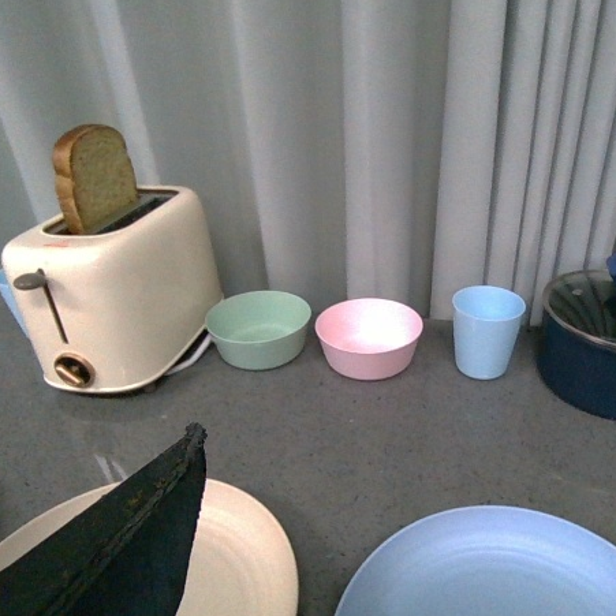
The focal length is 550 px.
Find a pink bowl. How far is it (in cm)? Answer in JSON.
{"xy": [369, 335], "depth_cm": 63.4}
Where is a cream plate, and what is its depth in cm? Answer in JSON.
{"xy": [238, 605], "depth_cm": 34.8}
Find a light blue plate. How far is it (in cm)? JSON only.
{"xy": [471, 578], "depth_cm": 37.3}
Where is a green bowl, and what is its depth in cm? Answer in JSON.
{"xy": [256, 328], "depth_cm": 65.1}
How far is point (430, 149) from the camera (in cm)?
60.7
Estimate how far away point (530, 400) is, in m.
0.548
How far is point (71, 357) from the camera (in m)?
0.504
